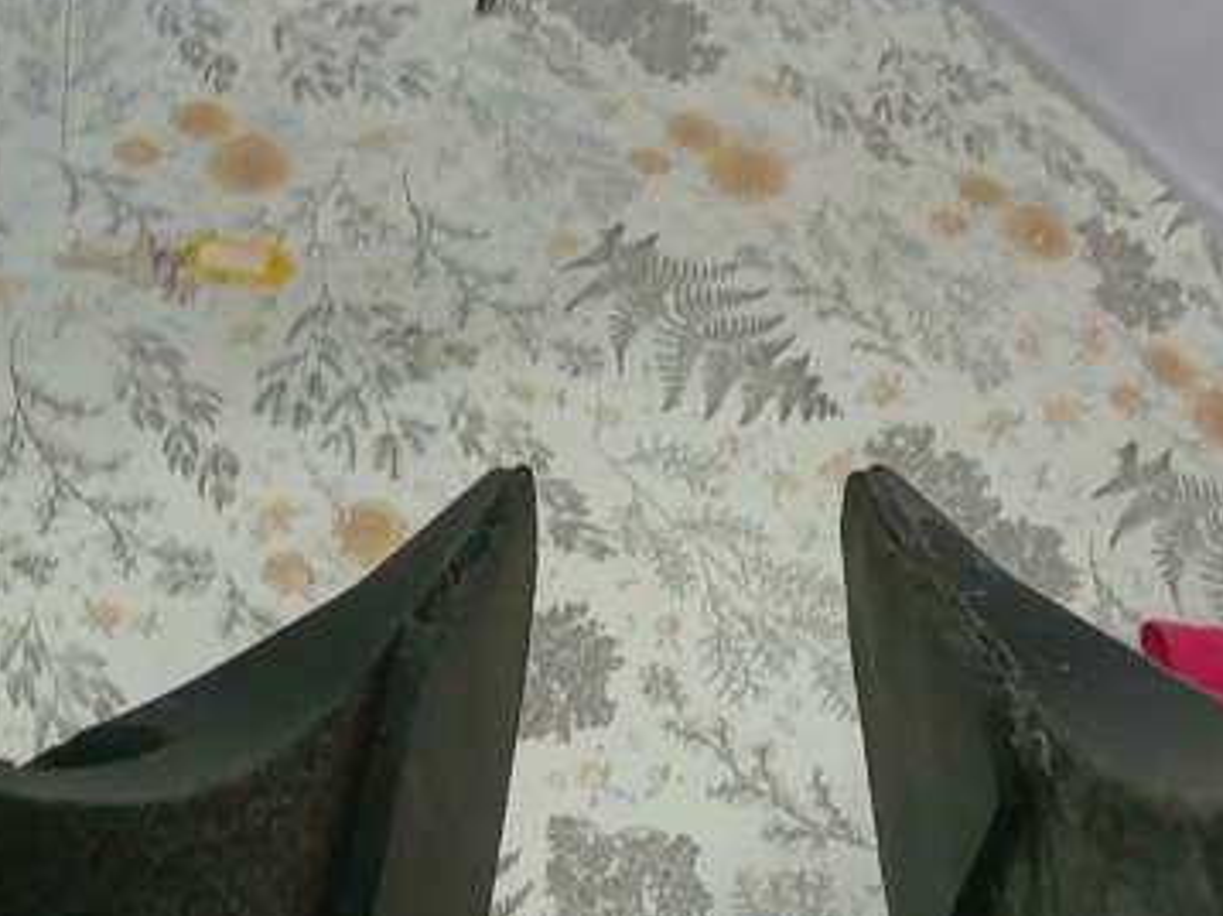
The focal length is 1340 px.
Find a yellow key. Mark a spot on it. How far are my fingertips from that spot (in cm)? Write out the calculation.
Where the fingertips would meet: at (692, 494), depth ≈ 14.9 cm
Yellow key: at (251, 261), depth ≈ 64.1 cm
Ahead = object depth - fingertip depth = 64.1 - 14.9 = 49.2 cm
Right of the fingertips ≈ -21.4 cm
Down from the fingertips ≈ -5.0 cm
Distance = √(ahead² + right² + down²) = √(49.2² + (-21.4)² + (-5.0)²) = 53.9 cm
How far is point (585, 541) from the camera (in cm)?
58.5
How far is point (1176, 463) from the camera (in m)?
0.681
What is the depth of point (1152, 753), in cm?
7.2
